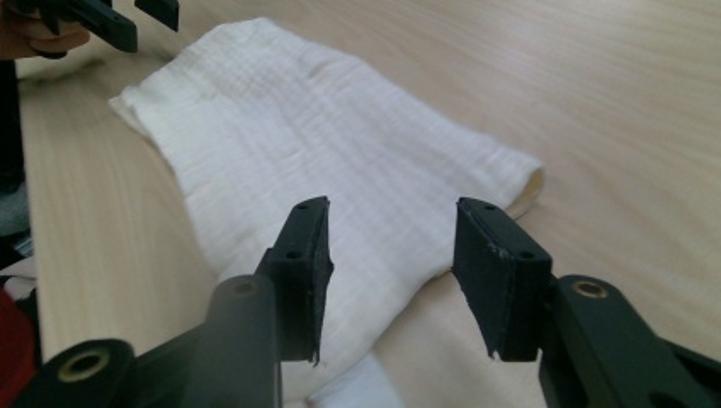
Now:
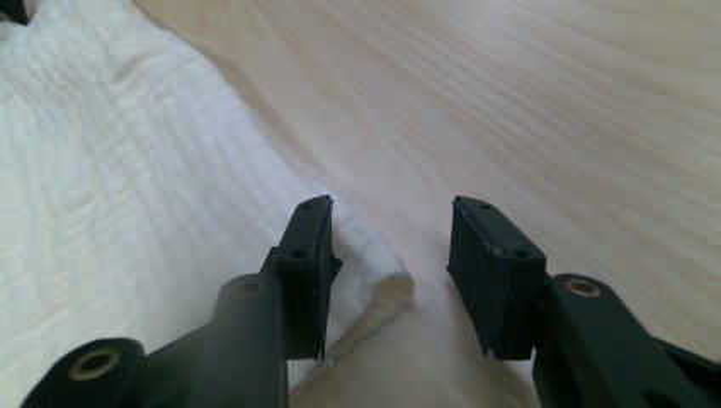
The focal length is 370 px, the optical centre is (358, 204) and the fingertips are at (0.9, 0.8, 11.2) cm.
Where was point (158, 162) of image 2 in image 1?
[346, 126]
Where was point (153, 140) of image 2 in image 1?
[339, 113]
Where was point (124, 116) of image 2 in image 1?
[316, 99]
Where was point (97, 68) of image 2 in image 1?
[292, 71]
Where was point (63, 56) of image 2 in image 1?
[263, 66]
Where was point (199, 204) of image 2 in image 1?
[383, 145]
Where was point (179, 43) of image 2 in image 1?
[348, 55]
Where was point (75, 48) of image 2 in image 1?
[271, 60]
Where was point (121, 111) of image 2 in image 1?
[314, 96]
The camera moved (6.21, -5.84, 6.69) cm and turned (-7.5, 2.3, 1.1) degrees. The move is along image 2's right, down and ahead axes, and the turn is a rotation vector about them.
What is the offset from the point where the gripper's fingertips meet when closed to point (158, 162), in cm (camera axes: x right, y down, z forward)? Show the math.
Same point in image 1: (346, 126)
Lens distortion: small
With the camera's turn undone = (346, 126) rotated by (7.5, -2.3, -1.1) degrees = (328, 74)
Parallax in x = 328 - 158 = 170 px
Pixels from centre = 328 - 358 = -30 px
Depth = (focal length × move right - pixels from centre × move ahead) / parallax = (370 × 6.21 - (-30) × 6.69) / 170 = (2297.7 - (-200.7)) / 170 = 2498.4 / 170 = 14.7 cm
Right of the camera = (x - centre x) × depth / focal length = (158 - 358) × 14.7 / 370 = -7.9 cm
Down from the camera = (y - centre y) × depth / focal length = (162 - 204) × 14.7 / 370 = -1.7 cm
From the fingertips = (right, down, depth) - fingertips = (-7.9, -1.7, 14.7) - (0.9, 0.8, 11.2) = (-8.8, -2.5, 3.5) cm
Would the fingertips close on that exact spot? no
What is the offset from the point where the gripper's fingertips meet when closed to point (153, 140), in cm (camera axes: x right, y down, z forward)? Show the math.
Same point in image 1: (339, 113)
Lens distortion: small
With the camera's turn undone = (339, 113) rotated by (7.5, -2.3, -1.1) degrees = (321, 60)
Parallax in x = 321 - 153 = 168 px
Pixels from centre = 321 - 358 = -37 px
Depth = (focal length × move right - pixels from centre × move ahead) / parallax = (370 × 6.21 - (-37) × 6.69) / 168 = (2297.7 - (-247.53)) / 168 = 2545.23 / 168 = 15.2 cm
Right of the camera = (x - centre x) × depth / focal length = (153 - 358) × 15.2 / 370 = -8.4 cm
Down from the camera = (y - centre y) × depth / focal length = (140 - 204) × 15.2 / 370 = -2.6 cm
From the fingertips = (right, down, depth) - fingertips = (-8.4, -2.6, 15.2) - (0.9, 0.8, 11.2) = (-9.3, -3.4, 4.0) cm
Would the fingertips close on that exact spot? no
